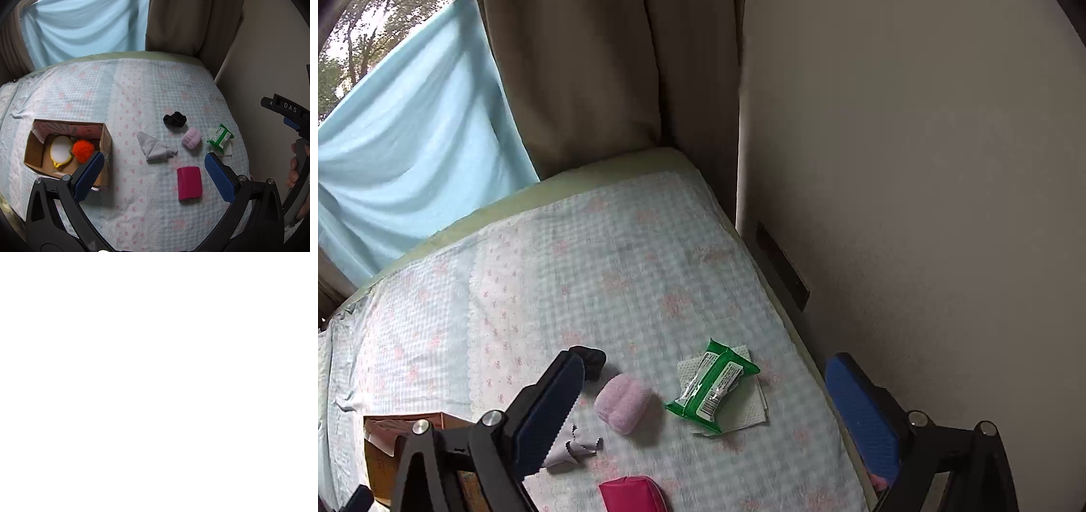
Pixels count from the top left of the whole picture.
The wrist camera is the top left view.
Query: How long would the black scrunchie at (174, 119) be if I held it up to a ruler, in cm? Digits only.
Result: 7.7
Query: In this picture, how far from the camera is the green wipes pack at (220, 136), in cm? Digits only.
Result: 36.5
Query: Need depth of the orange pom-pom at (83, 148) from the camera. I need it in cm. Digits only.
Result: 29.1
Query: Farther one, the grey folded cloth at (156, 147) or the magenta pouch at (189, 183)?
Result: grey folded cloth
